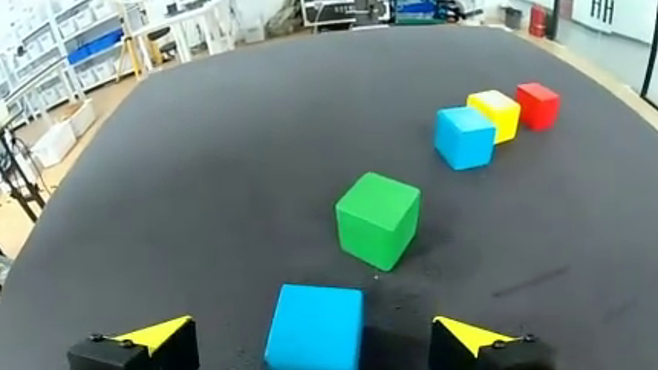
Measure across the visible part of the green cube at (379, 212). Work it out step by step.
True size: about 4.2 cm
Opposite edges: (355, 257), (396, 181)
Size in the image = sqrt((396 - 355)^2 + (257 - 181)^2) = 86 px
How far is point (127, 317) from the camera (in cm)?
14.3
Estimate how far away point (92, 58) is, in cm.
320.2
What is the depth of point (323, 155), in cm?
22.6
